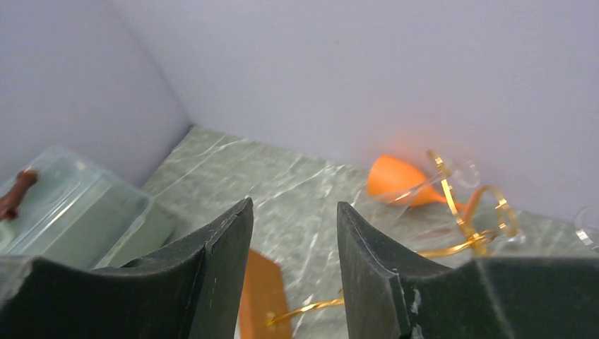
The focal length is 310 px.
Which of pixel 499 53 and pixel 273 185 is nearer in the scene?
pixel 499 53

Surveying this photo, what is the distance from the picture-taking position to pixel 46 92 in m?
0.562

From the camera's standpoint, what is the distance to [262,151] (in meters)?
0.737

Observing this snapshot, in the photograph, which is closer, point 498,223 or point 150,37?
point 498,223

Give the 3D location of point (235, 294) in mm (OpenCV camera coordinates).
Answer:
(-26, 46, 113)

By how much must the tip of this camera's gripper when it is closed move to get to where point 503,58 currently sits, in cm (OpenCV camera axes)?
(23.6, -14.5, 20.3)

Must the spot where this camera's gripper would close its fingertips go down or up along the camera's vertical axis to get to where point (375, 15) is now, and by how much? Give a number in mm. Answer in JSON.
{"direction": "up", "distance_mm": 212}

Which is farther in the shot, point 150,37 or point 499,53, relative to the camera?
point 150,37

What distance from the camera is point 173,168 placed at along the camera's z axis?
2.512 feet

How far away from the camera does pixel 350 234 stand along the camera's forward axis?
3.96 inches

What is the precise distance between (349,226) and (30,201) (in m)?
0.583

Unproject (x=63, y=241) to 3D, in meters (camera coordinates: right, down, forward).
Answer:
(-0.365, 0.110, 0.457)

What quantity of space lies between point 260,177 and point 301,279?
252 mm

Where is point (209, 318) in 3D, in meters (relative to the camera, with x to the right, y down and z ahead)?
(-0.026, 0.041, 0.083)

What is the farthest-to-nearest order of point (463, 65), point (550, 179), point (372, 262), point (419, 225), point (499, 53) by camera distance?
point (419, 225) > point (550, 179) > point (463, 65) > point (499, 53) > point (372, 262)

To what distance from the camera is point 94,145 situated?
0.658m

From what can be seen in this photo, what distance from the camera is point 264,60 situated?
21.37 inches

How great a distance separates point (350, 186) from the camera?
2.053 feet

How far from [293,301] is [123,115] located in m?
0.560

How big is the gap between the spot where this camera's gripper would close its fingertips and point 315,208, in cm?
46.7

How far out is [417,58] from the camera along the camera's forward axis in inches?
15.92

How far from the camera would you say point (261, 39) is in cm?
51.1

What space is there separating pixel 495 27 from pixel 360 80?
192 mm

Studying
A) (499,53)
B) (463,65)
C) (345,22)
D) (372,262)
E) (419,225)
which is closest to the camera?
(372,262)

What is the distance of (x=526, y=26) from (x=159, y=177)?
2.490 ft

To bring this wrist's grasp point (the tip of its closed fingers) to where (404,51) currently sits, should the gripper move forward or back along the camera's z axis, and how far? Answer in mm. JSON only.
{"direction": "forward", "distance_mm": 256}

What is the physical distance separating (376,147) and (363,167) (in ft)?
0.247
